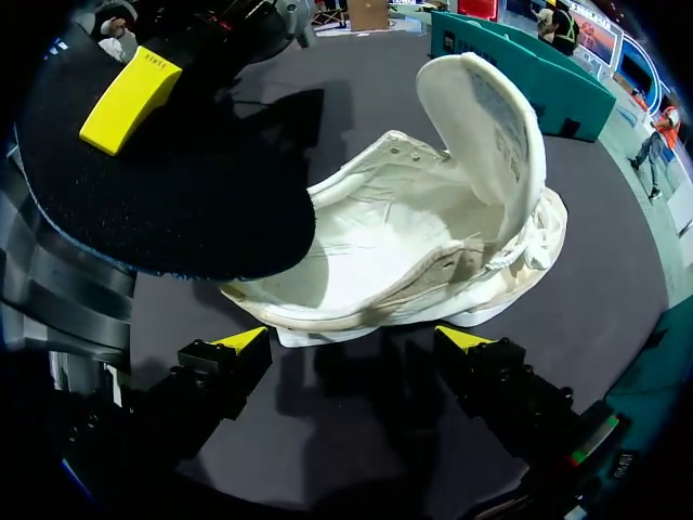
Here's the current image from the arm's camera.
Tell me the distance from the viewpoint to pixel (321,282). It's about 159 millimeters away.
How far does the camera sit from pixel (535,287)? It's 168 millimeters away.
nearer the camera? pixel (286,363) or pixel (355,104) Pixel (286,363), by the look of it.
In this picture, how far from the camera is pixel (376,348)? It's about 172 millimeters away.
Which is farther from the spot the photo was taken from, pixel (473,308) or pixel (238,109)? I'd go with pixel (238,109).
